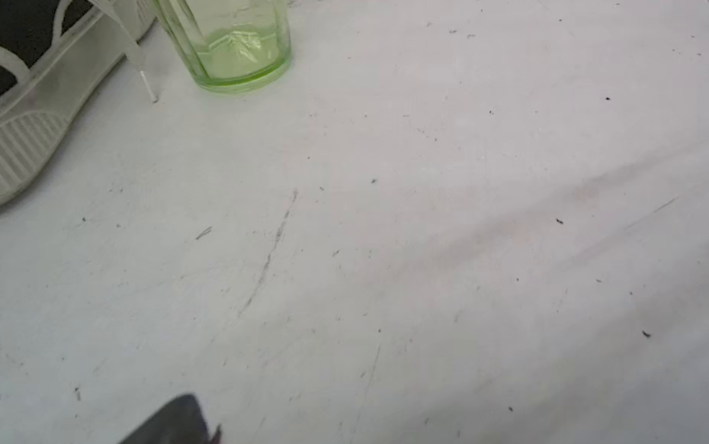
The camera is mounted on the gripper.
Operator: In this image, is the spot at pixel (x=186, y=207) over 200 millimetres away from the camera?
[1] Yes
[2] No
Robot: 1
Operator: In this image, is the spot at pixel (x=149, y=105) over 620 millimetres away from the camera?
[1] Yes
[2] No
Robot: 2
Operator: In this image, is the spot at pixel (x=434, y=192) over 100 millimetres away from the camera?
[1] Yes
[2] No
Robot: 1
